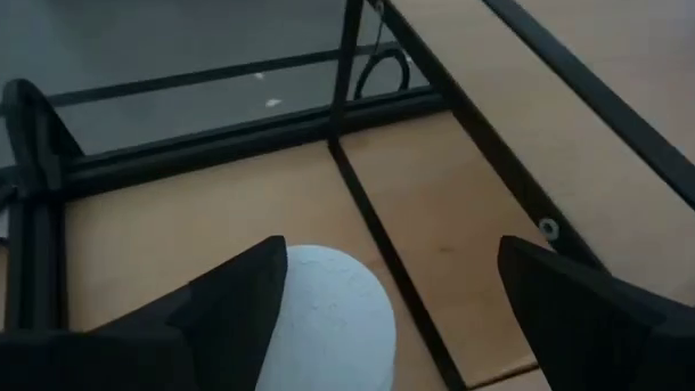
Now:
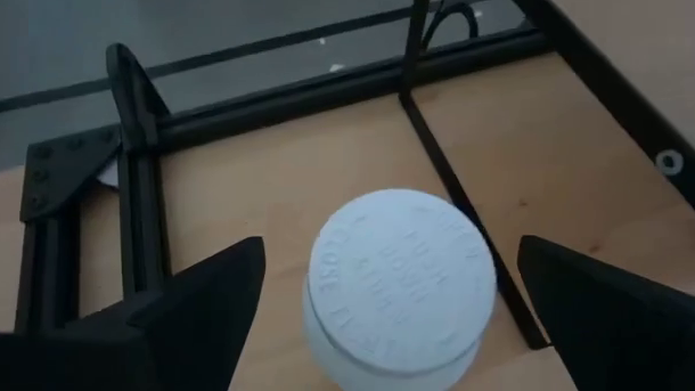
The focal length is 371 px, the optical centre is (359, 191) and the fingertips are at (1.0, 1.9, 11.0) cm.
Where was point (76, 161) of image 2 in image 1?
out of view
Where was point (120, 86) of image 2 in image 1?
[19, 126]
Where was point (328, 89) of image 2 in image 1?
[259, 134]
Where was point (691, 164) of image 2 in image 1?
[564, 233]
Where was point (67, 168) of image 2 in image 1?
out of view
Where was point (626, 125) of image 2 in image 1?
[516, 194]
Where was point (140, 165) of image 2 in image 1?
[38, 214]
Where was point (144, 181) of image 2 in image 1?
[41, 232]
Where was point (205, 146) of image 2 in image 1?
[119, 191]
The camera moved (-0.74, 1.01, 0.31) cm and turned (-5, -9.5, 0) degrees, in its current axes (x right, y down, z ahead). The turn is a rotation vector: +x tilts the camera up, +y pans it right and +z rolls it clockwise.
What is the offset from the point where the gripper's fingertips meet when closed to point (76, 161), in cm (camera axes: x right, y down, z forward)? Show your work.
Match in image 1: out of view, so can't triangulate
Depth ≈ 24.5 cm
Right of the camera ≈ -19.0 cm
Down from the camera ≈ -2.0 cm
Offset = (right, down, depth) − fingertips = (-19.0, -2.0, 24.5) − (1.0, 1.9, 11.0) = (-20.0, -3.9, 13.5) cm
Between the fingers? no
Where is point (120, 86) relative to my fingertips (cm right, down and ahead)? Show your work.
Match in image 1: (19, 126)
Lens distortion: small, but the parallax is too slight for a reliable depth
Depth ≈ 26.1 cm
Right of the camera ≈ -17.1 cm
Down from the camera ≈ -7.5 cm
Offset = (right, down, depth) − fingertips = (-17.1, -7.5, 26.1) − (1.0, 1.9, 11.0) = (-18.1, -9.4, 15.1) cm
Between the fingers? no
